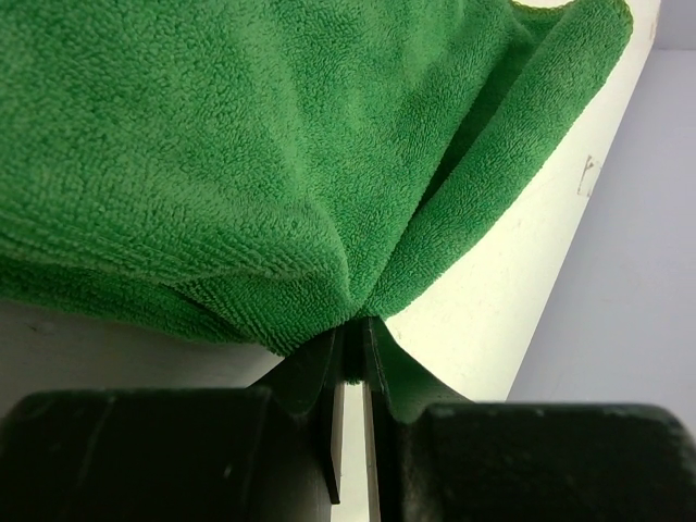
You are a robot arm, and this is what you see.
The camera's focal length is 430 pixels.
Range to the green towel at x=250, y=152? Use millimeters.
approximately 92 mm
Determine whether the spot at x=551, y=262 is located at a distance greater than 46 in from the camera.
no
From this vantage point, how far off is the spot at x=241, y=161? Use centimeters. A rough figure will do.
approximately 9 cm
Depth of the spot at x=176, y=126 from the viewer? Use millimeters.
approximately 77 mm
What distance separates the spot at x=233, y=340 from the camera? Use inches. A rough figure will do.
approximately 4 in
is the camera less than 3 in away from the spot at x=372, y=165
no
